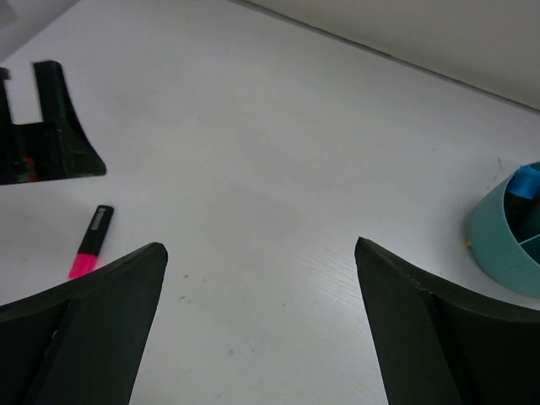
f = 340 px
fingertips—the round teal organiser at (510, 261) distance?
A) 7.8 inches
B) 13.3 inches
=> B) 13.3 inches
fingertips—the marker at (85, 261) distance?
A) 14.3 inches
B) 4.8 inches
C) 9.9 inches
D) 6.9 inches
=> A) 14.3 inches
